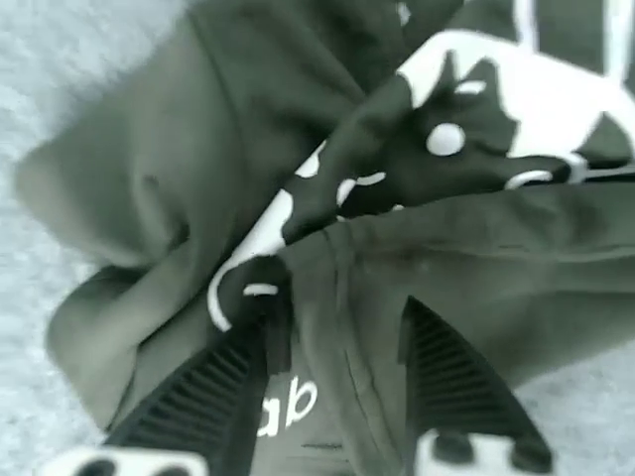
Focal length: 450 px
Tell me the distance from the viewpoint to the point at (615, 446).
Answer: Estimated at 7.2 inches.
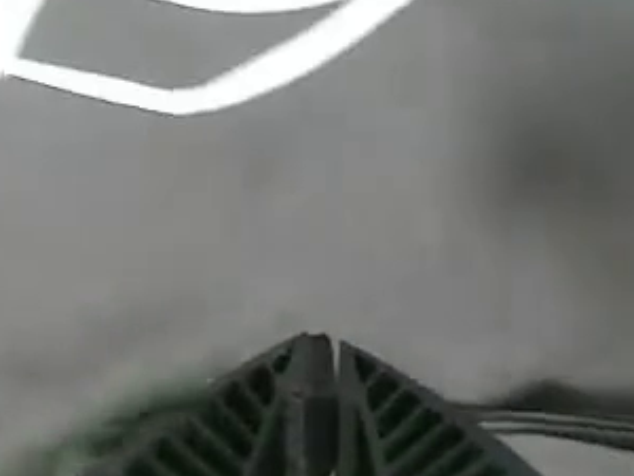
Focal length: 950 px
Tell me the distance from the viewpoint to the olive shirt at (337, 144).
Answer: Estimated at 6.9 inches.
